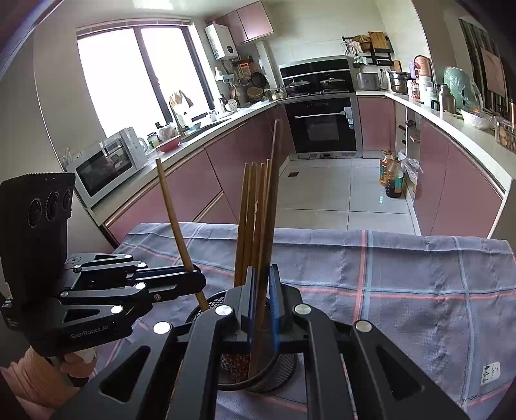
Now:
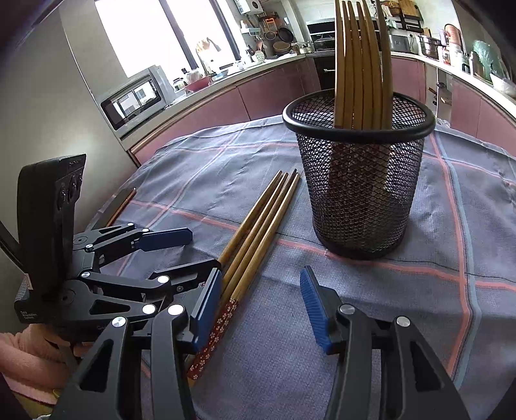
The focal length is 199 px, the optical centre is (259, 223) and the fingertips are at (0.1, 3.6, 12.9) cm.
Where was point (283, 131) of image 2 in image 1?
[224, 251]
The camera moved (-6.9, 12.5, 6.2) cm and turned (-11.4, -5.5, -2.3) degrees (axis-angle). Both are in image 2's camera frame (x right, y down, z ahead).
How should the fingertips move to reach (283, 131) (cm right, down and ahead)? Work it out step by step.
Match in image 1: (224, 251)
Lens distortion: too large to triangulate
Depth ≈ 29.3 cm
Right of the camera ≈ 3.9 cm
Down from the camera ≈ -14.8 cm
Offset = (right, down, depth) − fingertips = (3.9, -14.8, 29.3) − (0.1, 3.6, 12.9) = (3.8, -18.4, 16.4) cm
Between the fingers? no
